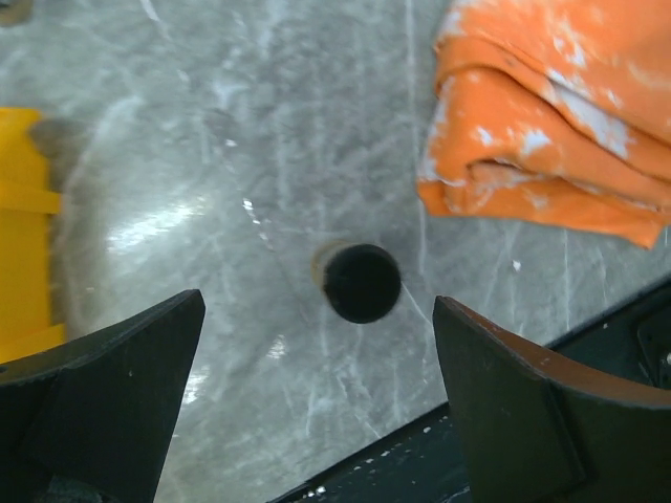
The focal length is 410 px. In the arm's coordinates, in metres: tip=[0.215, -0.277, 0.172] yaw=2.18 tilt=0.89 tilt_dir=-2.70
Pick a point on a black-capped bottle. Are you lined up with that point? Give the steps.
Black-capped bottle: pixel (362, 283)
Going straight down, the gripper lands at: (286, 275)
Error right in the image ≈ 0.030 m
Error up in the image ≈ 0.002 m
Image right, in the arm's axes = (cos(yaw), sin(yaw)) = (cos(2.18), sin(2.18)) = (-0.572, 0.820)
Image up, in the arm's axes = (-sin(yaw), cos(yaw)) = (-0.820, -0.572)
Move = error right · image right + error up · image up = 0.030 · (-0.572, 0.820) + 0.002 · (-0.820, -0.572) = (-0.019, 0.023) m
Goal = tip + move = (0.215, -0.277) + (-0.019, 0.023) = (0.196, -0.254) m
Length of the move = √((-0.019)² + 0.023²) = 0.030 m
Lined up (within 0.02 m)? 0.030 ≥ 0.02, so no
